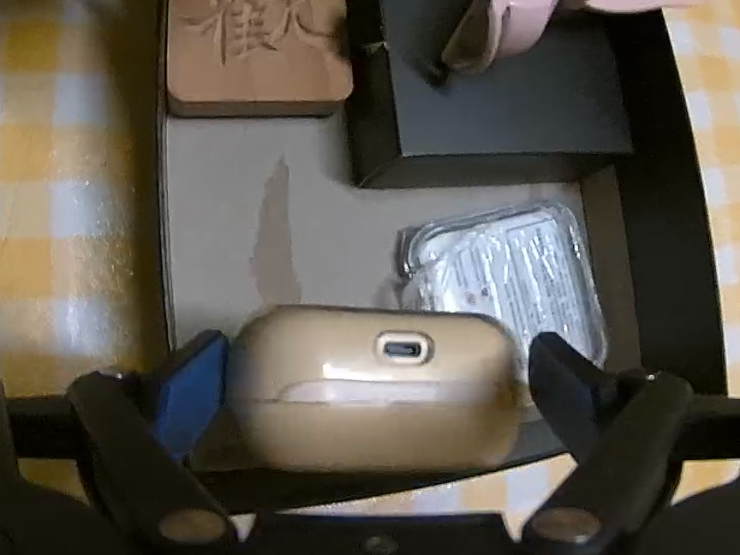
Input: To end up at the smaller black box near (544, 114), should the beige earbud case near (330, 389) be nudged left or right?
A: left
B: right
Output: B
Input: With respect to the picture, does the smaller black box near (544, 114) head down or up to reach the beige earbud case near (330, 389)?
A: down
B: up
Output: A
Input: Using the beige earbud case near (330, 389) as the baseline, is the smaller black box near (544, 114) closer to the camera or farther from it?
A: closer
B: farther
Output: B
